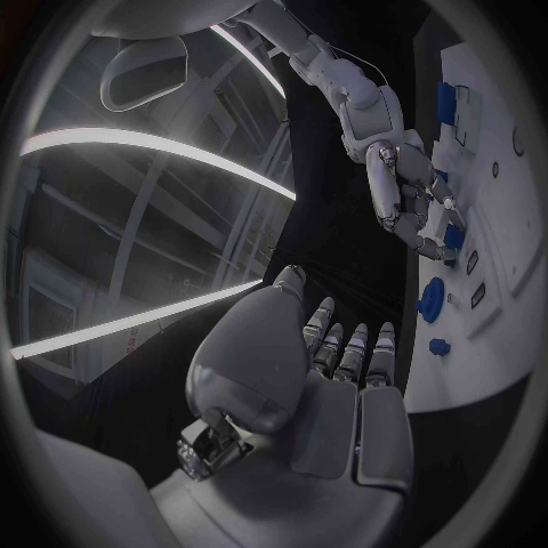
Determine the distance from the spot at pixel (196, 129) to the spot at pixel (211, 146). [feet]
Around 1.1 feet
How much greater is the camera distance to the spot at pixel (177, 267) than to the spot at pixel (166, 130) (feet)?
Around 2.4 feet
From this vantage point, how far off is the spot at pixel (201, 257) (feet)?
Around 7.4 feet
Can you measure the spot at pixel (186, 257) to the spot at pixel (177, 267) (feet)?
Around 0.8 feet
